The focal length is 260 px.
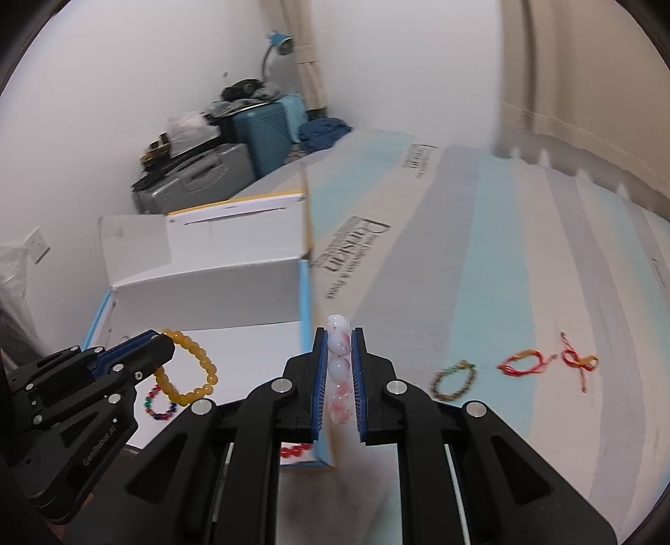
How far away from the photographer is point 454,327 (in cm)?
36.5

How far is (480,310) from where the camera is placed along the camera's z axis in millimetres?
384

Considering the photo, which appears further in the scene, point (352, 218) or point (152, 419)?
point (352, 218)

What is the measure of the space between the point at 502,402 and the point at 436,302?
197 millimetres

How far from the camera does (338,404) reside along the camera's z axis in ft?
0.389

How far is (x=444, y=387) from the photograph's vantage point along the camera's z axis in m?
0.294

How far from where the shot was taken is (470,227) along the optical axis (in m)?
0.570

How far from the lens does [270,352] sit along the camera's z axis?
0.356 meters

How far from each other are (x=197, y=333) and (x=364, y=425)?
406 millimetres

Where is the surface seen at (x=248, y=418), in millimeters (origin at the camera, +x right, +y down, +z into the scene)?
(-27, 42, 63)

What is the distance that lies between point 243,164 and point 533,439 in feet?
3.719

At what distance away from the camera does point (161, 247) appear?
0.482m

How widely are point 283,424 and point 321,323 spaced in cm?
32.4

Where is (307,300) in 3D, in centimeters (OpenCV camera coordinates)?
(-3.8, 2.9, 27.2)

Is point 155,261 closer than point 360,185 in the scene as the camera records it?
Yes

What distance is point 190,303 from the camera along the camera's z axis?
13.55 inches

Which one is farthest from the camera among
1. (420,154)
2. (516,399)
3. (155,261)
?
(420,154)

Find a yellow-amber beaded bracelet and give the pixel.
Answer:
[189,369]
